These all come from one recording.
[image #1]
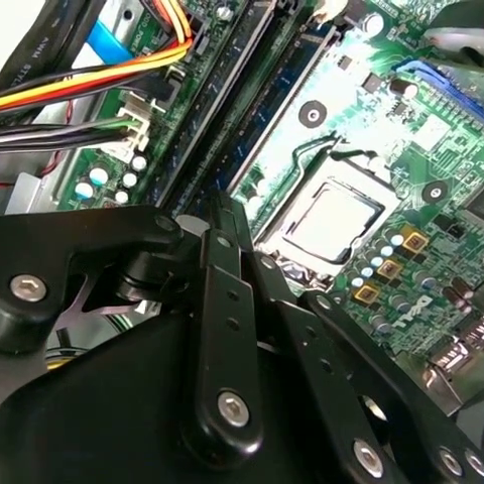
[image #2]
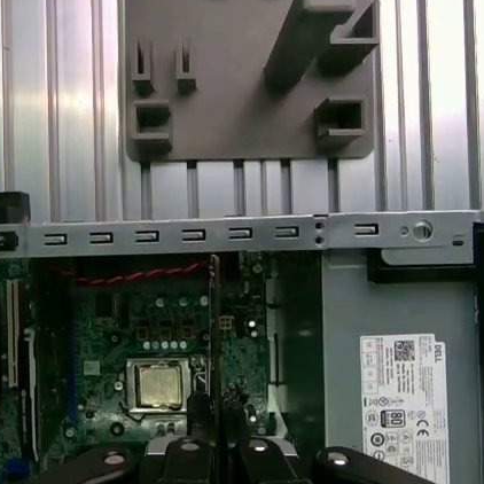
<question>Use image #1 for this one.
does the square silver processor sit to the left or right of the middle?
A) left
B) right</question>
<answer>B</answer>
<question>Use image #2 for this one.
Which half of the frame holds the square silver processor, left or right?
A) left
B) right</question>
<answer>A</answer>
